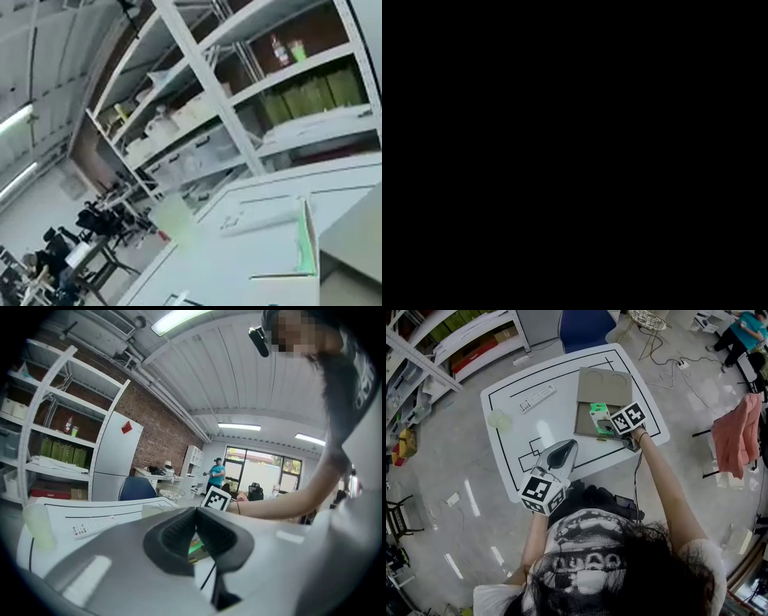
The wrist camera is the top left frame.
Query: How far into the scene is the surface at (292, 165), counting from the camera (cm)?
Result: It's roughly 213.0 centimeters from the lens.
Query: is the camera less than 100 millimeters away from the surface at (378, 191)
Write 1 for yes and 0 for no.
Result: 0
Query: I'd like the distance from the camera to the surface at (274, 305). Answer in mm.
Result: Its depth is about 58 millimeters.
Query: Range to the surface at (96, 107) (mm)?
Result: It's 3130 millimeters away.
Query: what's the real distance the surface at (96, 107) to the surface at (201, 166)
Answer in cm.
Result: About 171.3 centimeters, straight-line.
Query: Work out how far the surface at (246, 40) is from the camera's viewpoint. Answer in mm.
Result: The depth is 2067 millimeters.
